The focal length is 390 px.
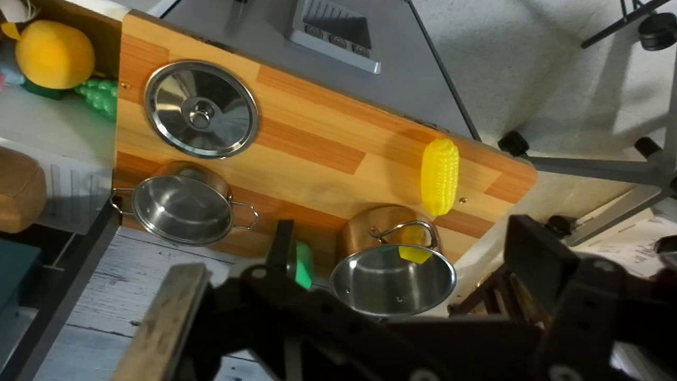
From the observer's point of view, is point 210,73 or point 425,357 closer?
point 425,357

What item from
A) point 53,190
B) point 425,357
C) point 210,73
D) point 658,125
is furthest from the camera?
point 658,125

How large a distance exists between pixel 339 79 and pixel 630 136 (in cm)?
105.5

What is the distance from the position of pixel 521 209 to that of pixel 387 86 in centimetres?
86.2

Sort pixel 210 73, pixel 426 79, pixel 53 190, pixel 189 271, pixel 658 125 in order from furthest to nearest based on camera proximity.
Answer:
pixel 658 125 → pixel 426 79 → pixel 53 190 → pixel 210 73 → pixel 189 271

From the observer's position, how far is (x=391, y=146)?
1.187 feet

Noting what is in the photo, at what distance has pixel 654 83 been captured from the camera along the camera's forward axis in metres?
0.980

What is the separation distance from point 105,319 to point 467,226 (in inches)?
14.80

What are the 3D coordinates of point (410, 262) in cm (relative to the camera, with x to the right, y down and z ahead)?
(7.5, 7.3, 40.1)

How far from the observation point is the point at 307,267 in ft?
1.392

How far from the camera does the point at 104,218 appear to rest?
1.294 ft

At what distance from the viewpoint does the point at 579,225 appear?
3.589 ft

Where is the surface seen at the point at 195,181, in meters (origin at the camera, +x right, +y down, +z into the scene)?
(-0.134, -0.010, 0.365)

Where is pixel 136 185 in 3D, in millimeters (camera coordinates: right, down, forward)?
(-194, -6, 373)

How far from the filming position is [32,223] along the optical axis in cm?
40.3

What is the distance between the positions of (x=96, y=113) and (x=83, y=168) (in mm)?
70

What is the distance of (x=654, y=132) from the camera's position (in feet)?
3.507

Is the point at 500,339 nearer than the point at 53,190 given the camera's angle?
Yes

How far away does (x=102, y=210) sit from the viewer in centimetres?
39.6

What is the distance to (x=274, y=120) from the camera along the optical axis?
1.135 ft

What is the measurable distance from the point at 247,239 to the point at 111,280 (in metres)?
0.140

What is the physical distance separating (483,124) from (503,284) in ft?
1.748

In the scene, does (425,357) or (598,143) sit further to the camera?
(598,143)
